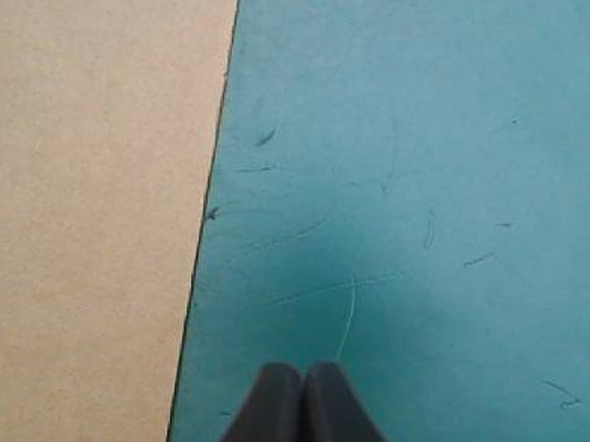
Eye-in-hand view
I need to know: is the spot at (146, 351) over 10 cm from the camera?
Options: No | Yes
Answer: Yes
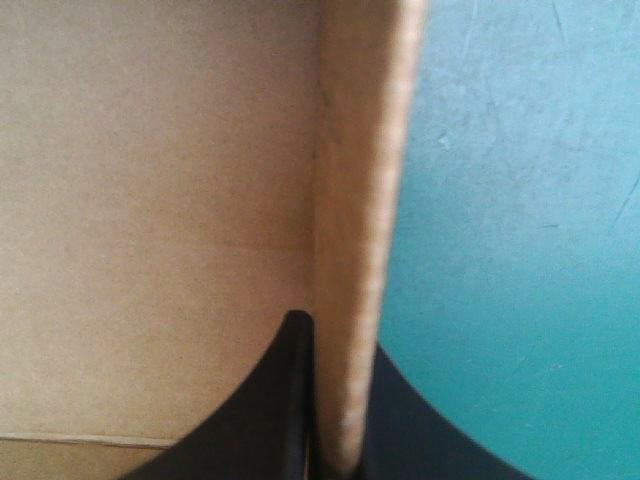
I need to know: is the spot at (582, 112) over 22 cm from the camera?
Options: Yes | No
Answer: No
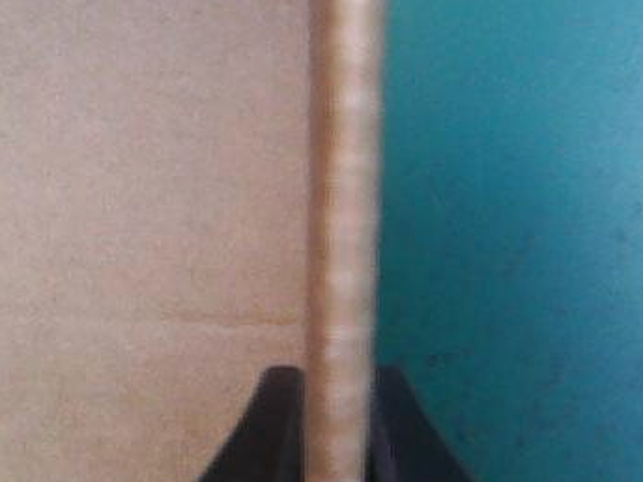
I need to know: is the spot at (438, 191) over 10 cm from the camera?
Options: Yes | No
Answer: Yes
